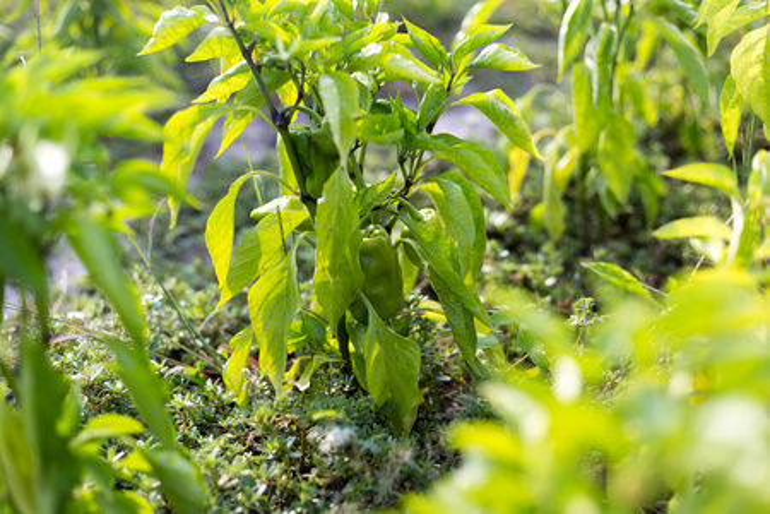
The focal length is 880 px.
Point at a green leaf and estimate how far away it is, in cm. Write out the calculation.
Position in the image: (337, 249)
Edges: (336, 326), (339, 168)
Size in the image = sqrt((339 - 336)^2 + (326 - 168)^2) = 158 px
Physical size: about 11.9 cm
Depth = focal length * physical size / size in the image = 880 * 11.9 / 158 = 66.3 cm
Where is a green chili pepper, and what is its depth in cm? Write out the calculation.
Position in the image: (379, 276)
Edges: (379, 227), (380, 316)
Size in the image = sqrt((380 - 379)^2 + (316 - 227)^2) = 89 px
Physical size: about 7.5 cm
Depth = focal length * physical size / size in the image = 880 * 7.5 / 89 = 74.2 cm
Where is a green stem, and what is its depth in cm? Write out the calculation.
Position in the image: (182, 316)
Edges: (130, 239), (218, 369)
Size in the image = sqrt((218 - 130)^2 + (369 - 239)^2) = 157 px
Physical size: about 15.0 cm
Depth = focal length * physical size / size in the image = 880 * 15.0 / 157 = 84.1 cm
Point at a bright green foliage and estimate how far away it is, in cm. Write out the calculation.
Position in the image: (392, 372)
Edges: (367, 300), (408, 432)
Size in the image = sqrt((408 - 367)^2 + (432 - 300)^2) = 138 px
Physical size: about 11.3 cm
Depth = focal length * physical size / size in the image = 880 * 11.3 / 138 = 72.1 cm
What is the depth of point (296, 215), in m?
0.732
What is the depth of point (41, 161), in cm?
47.1
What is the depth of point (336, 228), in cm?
65.1
